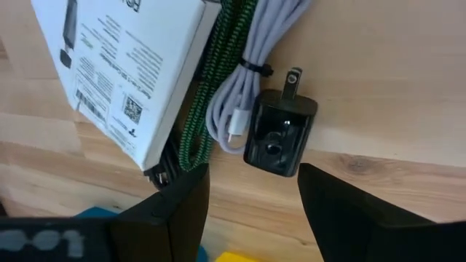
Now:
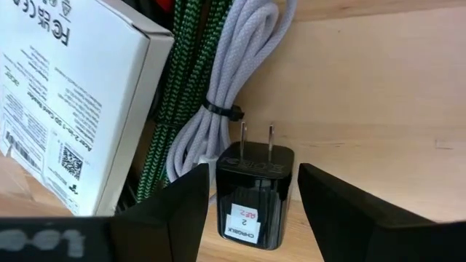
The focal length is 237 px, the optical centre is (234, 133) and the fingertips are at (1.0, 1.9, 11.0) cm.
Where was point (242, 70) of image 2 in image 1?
[273, 33]
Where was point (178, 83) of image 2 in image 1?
[219, 46]
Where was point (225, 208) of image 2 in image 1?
[254, 141]
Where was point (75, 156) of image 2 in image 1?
[136, 104]
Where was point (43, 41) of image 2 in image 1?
[117, 9]
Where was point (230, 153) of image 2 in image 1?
[263, 96]
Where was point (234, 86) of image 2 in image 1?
[267, 46]
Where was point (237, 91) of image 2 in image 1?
[268, 50]
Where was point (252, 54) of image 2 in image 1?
[282, 19]
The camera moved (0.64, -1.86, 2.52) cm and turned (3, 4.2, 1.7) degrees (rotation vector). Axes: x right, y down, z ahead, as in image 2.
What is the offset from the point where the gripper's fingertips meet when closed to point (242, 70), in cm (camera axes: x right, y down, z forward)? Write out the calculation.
In image 1: (273, 33)
Lens distortion: small
Without the rotation = (273, 33) rotated by (-3, -4.2, -1.7) degrees = (252, 47)
Shift in y = 47 - 70 = -23 px
Pixels from centre = 47 - 133 = -86 px
Depth = (focal length * move down - pixels from centre * move ahead) / shift = (237 * (-1.86) - (-86) * 2.52) / (-23) = (-440.82 - (-216.72)) / (-23) = -224.1 / (-23) = 9.7 cm
Right of the camera = (x - centre x) * depth / focal length = (242 - 234) * 9.7 / 237 = 0.3 cm
Down from the camera = (y - centre y) * depth / focal length = (70 - 133) * 9.7 / 237 = -2.6 cm
From the fingertips = (right, down, depth) - fingertips = (0.3, -2.6, 9.7) - (1.0, 1.9, 11.0) = (-0.7, -4.5, -1.3) cm
Is that point where the fingertips would close? no
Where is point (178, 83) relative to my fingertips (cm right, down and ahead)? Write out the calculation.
In image 1: (219, 46)
Lens distortion: small
Without the rotation = (219, 46) rotated by (-3, -4.2, -1.7) degrees = (199, 60)
Shift in y = 60 - 83 = -23 px
Pixels from centre = 60 - 133 = -73 px
Depth = (focal length * move down - pixels from centre * move ahead) / shift = (237 * (-1.86) - (-73) * 2.52) / (-23) = (-440.82 - (-183.96)) / (-23) = -256.86 / (-23) = 11.2 cm
Right of the camera = (x - centre x) * depth / focal length = (178 - 234) * 11.2 / 237 = -2.6 cm
Down from the camera = (y - centre y) * depth / focal length = (83 - 133) * 11.2 / 237 = -2.4 cm
From the fingertips = (right, down, depth) - fingertips = (-2.6, -2.4, 11.2) - (1.0, 1.9, 11.0) = (-3.6, -4.3, 0.2) cm
Is that point where the fingertips would close? no
